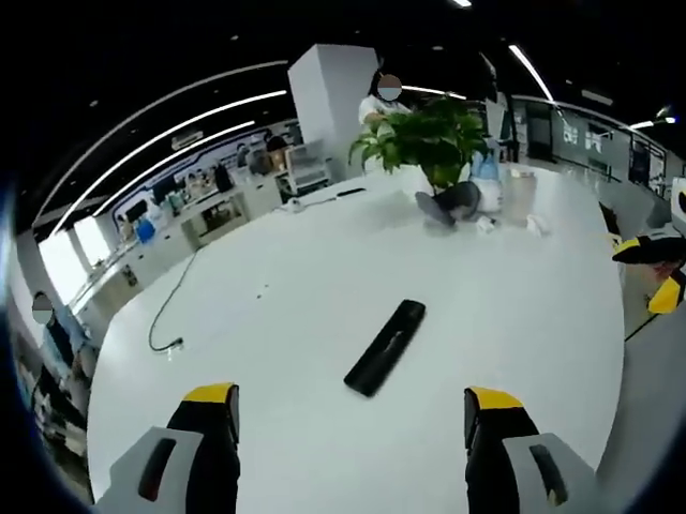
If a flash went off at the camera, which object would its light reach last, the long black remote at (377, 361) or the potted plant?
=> the potted plant
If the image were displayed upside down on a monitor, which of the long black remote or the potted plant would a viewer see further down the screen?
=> the potted plant
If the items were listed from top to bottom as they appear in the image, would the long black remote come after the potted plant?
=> yes
